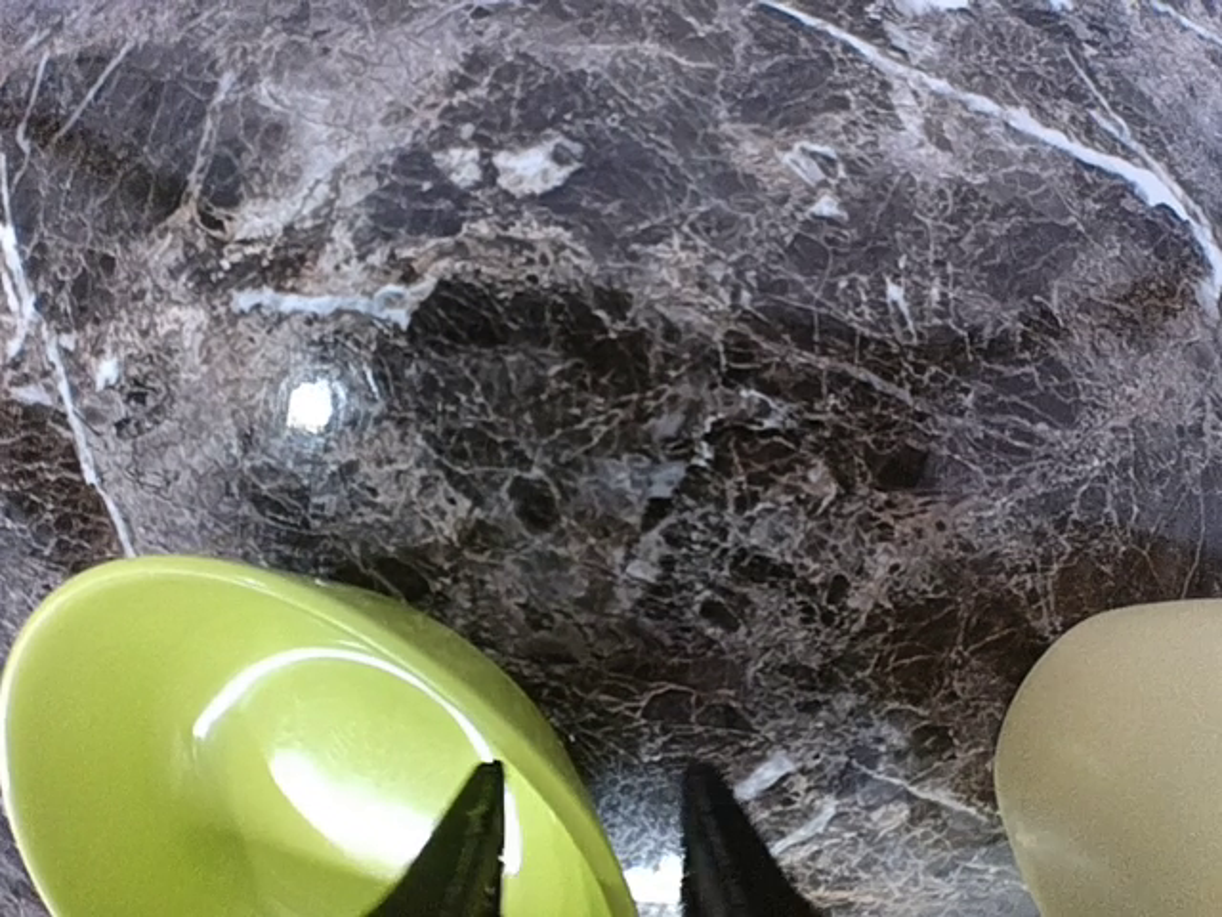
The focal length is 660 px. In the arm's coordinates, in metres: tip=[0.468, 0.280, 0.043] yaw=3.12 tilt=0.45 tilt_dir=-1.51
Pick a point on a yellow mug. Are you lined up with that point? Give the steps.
Yellow mug: at (1127, 765)
Going straight down, the gripper lands at: (595, 791)
Offset right in the image ≈ 0.081 m
Offset up in the image ≈ 0.005 m
Image right, in the arm's axes = (cos(yaw), sin(yaw)) = (cos(3.12), sin(3.12)) = (-1.000, 0.022)
Image up, in the arm's axes = (-sin(yaw), cos(yaw)) = (-0.022, -1.000)
Move = offset right × image right + offset up × image up = 0.081 × (-1.000, 0.022) + 0.005 × (-0.022, -1.000) = (-0.081, -0.003) m
New position = tip + move = (0.468, 0.280) + (-0.081, -0.003) = (0.387, 0.277) m
Length of the move = √((-0.081)² + (-0.003)²) = 0.081 m
Lined up (within 0.02 m)? 0.081 ≥ 0.02, so no
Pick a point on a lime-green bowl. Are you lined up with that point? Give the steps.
Lime-green bowl: at (230, 746)
Going straight down, the gripper lands at: (595, 791)
Offset right in the image ≈ -0.074 m
Offset up in the image ≈ -0.006 m (as if seen from straight overhead; perspective puts the point's pixel above the landing spot)
Image right, in the arm's axes = (cos(yaw), sin(yaw)) = (cos(3.12), sin(3.12)) = (-1.000, 0.022)
Image up, in the arm's axes = (-sin(yaw), cos(yaw)) = (-0.022, -1.000)
Move = offset right × image right + offset up × image up = -0.074 × (-1.000, 0.022) + (-0.006) × (-0.022, -1.000) = (0.074, 0.004) m
New position = tip + move = (0.468, 0.280) + (0.074, 0.004) = (0.542, 0.284) m
Length of the move = √(0.074² + 0.004²) = 0.074 m
Lined up (within 0.02 m)? 0.074 ≥ 0.02, so no
